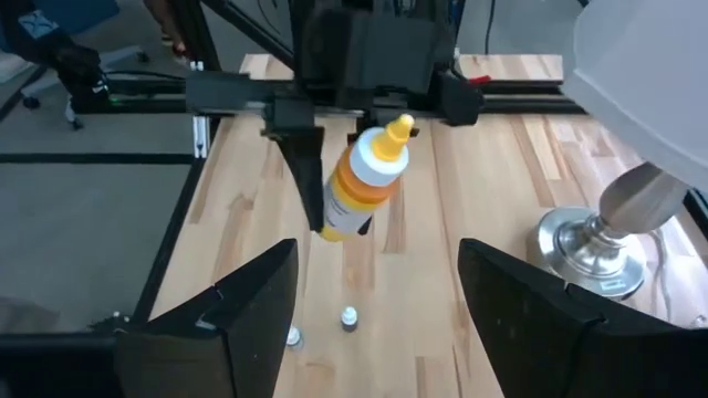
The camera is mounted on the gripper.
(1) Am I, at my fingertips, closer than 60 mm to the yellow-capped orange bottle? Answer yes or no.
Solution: No.
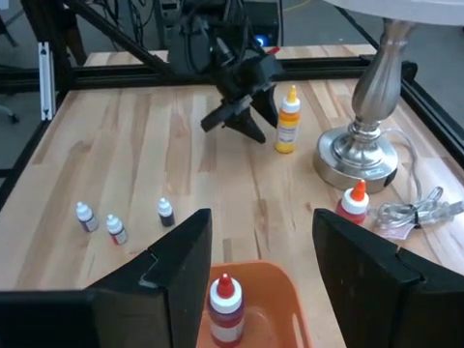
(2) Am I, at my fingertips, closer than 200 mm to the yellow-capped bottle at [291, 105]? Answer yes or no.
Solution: No.
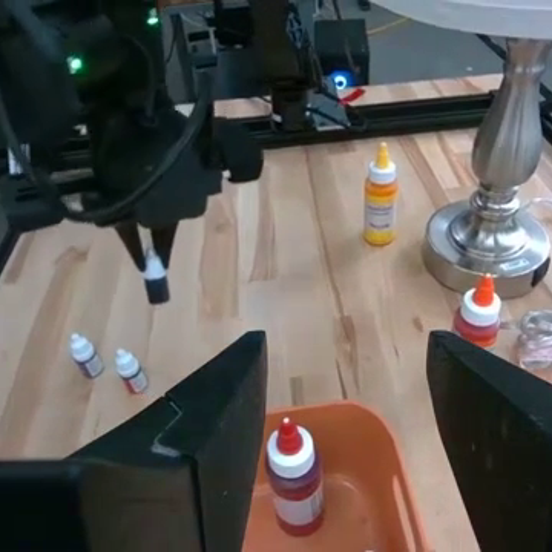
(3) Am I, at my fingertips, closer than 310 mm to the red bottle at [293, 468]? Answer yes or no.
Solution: Yes.
